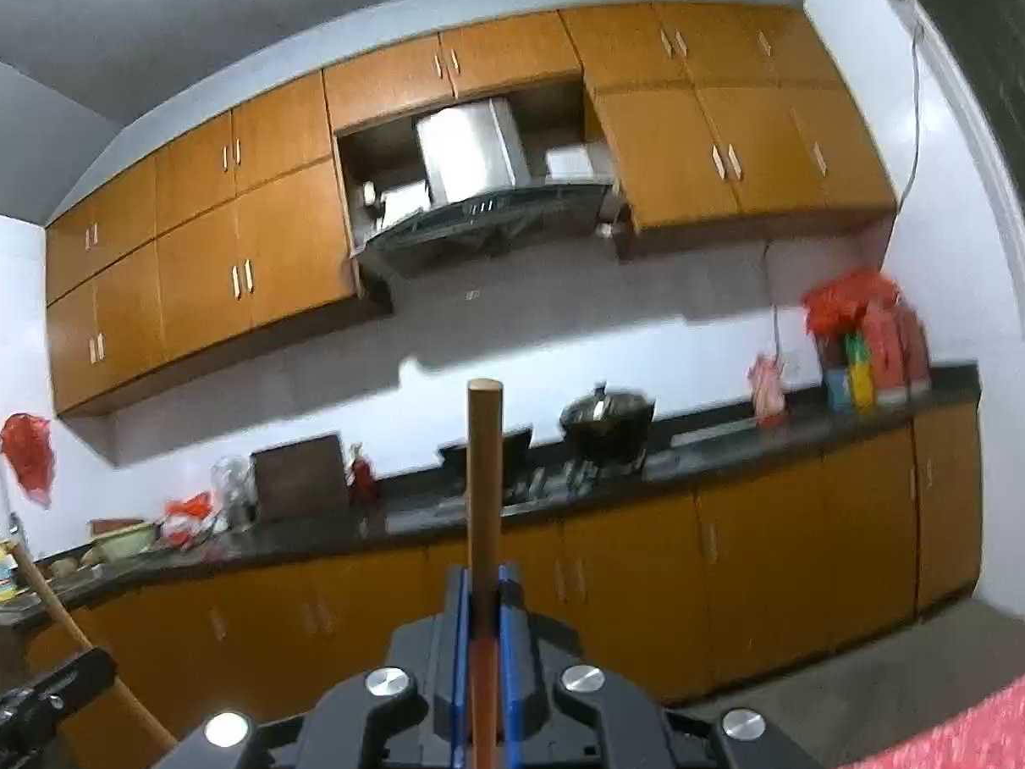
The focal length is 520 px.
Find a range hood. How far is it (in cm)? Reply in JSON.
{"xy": [487, 207], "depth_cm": 144.6}
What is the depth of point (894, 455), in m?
1.231
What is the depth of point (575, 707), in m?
0.074
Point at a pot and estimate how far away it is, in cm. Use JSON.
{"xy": [604, 425], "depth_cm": 154.3}
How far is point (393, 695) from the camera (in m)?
0.074
